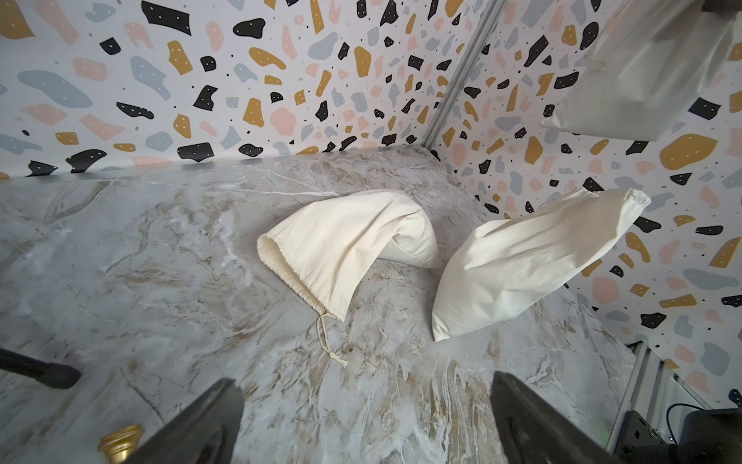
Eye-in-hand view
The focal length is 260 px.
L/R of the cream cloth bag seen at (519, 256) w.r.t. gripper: right
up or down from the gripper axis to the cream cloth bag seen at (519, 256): down
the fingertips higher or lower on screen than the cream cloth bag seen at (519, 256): lower
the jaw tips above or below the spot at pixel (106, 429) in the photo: above
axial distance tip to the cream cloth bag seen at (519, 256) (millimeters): 212
